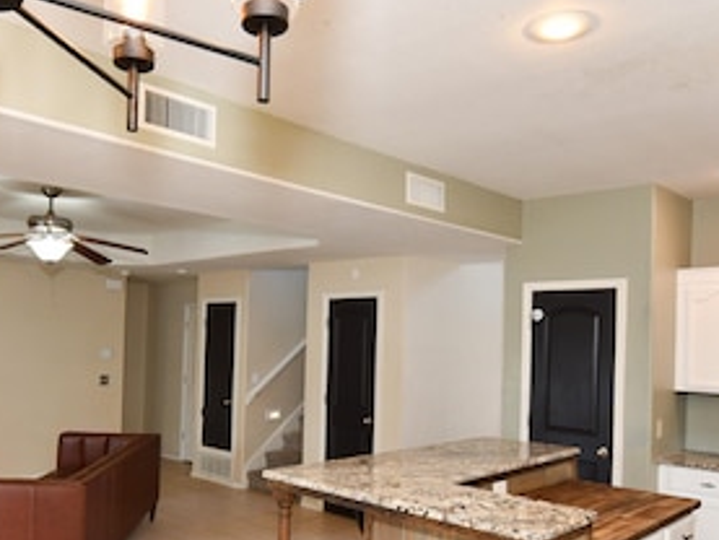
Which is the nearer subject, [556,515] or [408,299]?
[556,515]

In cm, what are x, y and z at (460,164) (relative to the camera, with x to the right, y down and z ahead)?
(55, -58, 404)

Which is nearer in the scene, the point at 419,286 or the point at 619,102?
the point at 619,102

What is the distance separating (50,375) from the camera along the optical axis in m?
6.72

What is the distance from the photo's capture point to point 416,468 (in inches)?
111

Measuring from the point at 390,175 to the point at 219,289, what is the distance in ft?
12.5

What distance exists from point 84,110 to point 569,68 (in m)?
1.83

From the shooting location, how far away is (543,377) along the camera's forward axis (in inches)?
188

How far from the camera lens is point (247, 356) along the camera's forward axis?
267 inches

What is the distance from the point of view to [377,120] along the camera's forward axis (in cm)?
330

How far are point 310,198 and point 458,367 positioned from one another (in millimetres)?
2751

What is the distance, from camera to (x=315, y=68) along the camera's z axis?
2.71 metres

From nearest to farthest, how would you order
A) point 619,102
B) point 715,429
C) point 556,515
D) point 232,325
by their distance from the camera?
point 556,515 → point 619,102 → point 715,429 → point 232,325

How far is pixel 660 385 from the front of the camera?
4405 millimetres

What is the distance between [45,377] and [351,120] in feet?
16.5

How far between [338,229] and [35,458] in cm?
444

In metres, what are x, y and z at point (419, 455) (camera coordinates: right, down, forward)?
(0.27, 0.89, 3.18)

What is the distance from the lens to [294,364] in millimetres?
7218

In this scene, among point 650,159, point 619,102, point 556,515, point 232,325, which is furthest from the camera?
point 232,325

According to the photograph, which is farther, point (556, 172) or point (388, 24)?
point (556, 172)

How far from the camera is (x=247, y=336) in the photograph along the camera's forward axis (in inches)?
269

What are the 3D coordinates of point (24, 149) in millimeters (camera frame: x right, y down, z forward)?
(-1323, -465, 2597)

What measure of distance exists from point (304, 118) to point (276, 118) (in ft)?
0.44
